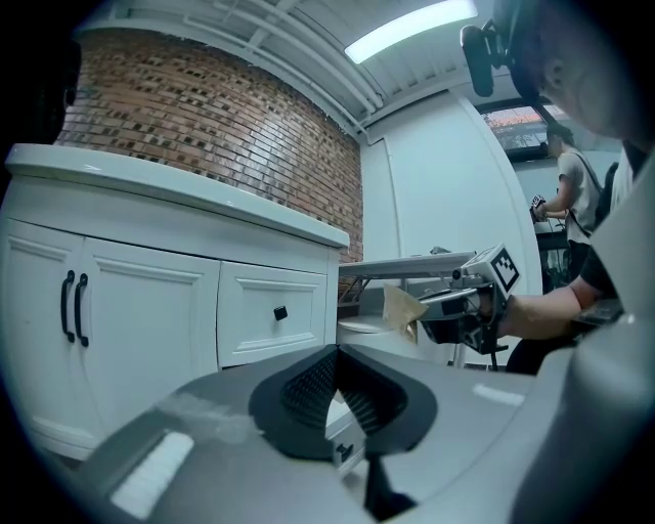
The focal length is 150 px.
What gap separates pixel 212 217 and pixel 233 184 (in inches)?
23.75

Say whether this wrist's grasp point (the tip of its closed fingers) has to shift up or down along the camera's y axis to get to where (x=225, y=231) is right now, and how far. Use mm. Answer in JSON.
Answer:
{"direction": "up", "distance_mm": 120}

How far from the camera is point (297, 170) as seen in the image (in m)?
0.989

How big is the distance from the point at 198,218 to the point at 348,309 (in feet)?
3.483

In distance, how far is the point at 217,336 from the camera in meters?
0.254

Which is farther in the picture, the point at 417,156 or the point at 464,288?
the point at 417,156

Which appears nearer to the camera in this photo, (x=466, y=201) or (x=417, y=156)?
(x=466, y=201)

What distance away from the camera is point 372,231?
1.391m

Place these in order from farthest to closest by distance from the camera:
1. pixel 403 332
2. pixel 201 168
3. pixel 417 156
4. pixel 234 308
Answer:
pixel 417 156
pixel 201 168
pixel 234 308
pixel 403 332

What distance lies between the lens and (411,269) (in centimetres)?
67.1

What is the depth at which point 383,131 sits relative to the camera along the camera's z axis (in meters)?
1.442

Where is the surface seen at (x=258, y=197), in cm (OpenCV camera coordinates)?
(-15.3, -14.4, 30.3)

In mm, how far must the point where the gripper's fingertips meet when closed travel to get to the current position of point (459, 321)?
213

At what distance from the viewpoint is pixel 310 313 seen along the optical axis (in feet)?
1.376

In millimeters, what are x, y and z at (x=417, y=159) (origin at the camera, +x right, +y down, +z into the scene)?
(816, -972, 1163)

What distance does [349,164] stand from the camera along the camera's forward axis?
4.738 feet

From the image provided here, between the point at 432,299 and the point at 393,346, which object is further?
the point at 393,346

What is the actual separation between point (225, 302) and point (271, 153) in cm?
100.5

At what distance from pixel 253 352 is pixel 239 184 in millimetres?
820

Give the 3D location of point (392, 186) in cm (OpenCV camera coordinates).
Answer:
(59.3, -72.1, 130.6)

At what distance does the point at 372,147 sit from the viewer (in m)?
1.526

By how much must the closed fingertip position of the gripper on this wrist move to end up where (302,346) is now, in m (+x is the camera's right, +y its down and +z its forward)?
(-0.081, 0.173, 0.278)

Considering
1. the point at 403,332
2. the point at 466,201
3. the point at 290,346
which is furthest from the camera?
the point at 466,201

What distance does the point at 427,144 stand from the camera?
1101 mm

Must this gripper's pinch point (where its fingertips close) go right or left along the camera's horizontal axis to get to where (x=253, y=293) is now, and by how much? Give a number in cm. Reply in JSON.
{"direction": "left", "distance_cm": 17.5}

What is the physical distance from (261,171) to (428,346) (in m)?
1.275

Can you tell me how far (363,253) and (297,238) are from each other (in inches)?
43.23
